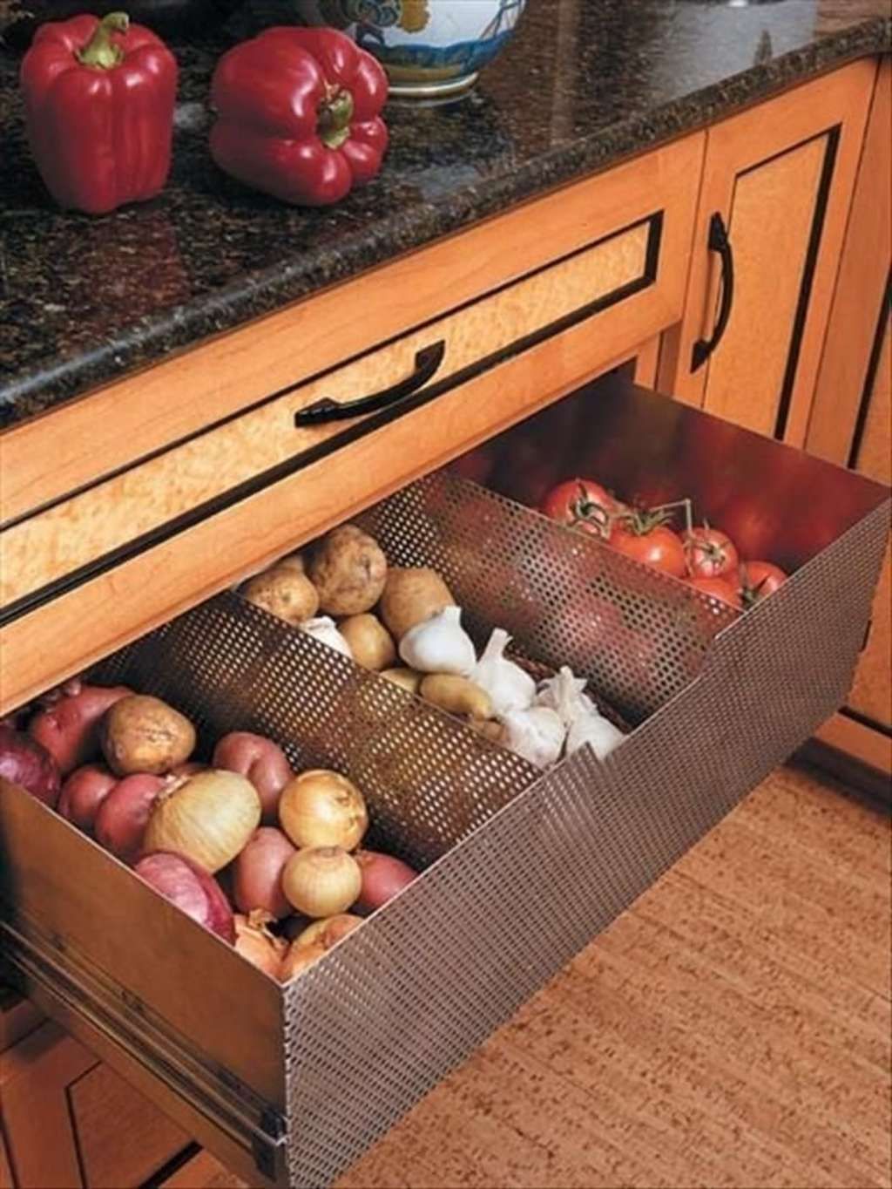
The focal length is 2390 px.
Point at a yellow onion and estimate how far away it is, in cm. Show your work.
Position in the image: (205, 818)
Edges: (143, 843), (259, 798)
Span in the image = sqrt((259 - 143)**2 + (843 - 798)**2) = 124 px
Actual span ~ 8.2 cm
Distance = focal length * actual span / span in the image = 2390 * 8.2 / 124 = 158.0 cm
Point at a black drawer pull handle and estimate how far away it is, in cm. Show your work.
Position in the image: (727, 291)
Edges: (701, 366), (718, 212)
Span in the image = sqrt((718 - 701)**2 + (366 - 212)**2) = 155 px
Actual span ~ 12.7 cm
Distance = focal length * actual span / span in the image = 2390 * 12.7 / 155 = 195.8 cm
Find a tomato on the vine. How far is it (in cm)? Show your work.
Position in the image: (581, 506)
Edges: (545, 496), (611, 516)
Span in the image = sqrt((611 - 545)**2 + (516 - 496)**2) = 69 px
Actual span ~ 5.6 cm
Distance = focal length * actual span / span in the image = 2390 * 5.6 / 69 = 194.0 cm
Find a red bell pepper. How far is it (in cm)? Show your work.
Position in the image: (100, 110)
Edges: (91, 16), (107, 209)
Span in the image = sqrt((107 - 91)**2 + (209 - 16)**2) = 194 px
Actual span ~ 12.5 cm
Distance = focal length * actual span / span in the image = 2390 * 12.5 / 194 = 154.0 cm
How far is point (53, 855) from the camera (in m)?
1.48
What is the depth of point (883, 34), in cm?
203.3
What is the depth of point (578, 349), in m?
1.86
